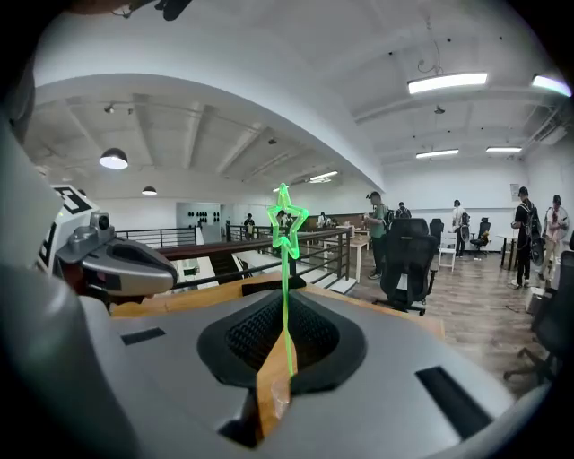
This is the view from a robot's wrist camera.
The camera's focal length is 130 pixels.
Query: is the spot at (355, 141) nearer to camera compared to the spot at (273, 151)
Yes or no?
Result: yes
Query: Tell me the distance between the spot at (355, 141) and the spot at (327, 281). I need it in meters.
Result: 2.73
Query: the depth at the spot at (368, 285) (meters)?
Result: 2.06
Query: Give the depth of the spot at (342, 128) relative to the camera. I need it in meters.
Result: 1.95
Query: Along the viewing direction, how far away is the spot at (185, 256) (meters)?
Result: 0.67
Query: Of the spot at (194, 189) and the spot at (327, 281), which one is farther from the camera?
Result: spot at (194, 189)
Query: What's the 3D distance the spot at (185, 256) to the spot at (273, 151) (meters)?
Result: 4.27
